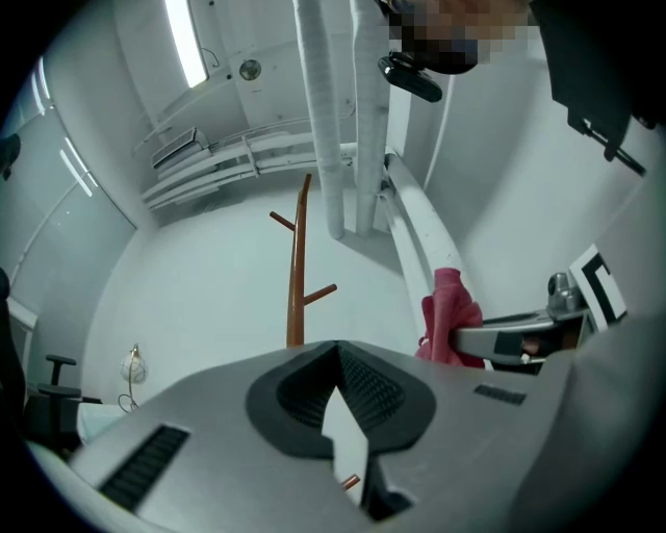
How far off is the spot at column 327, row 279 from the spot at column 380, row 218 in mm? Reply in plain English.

~631 mm

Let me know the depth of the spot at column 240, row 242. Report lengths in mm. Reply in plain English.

The spot at column 240, row 242 sits about 1179 mm away.

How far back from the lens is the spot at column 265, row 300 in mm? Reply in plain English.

That's 881 mm.

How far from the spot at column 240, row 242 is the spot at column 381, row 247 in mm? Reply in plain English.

Roughly 1109 mm in a straight line.

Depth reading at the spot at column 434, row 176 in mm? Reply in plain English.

The depth is 642 mm.

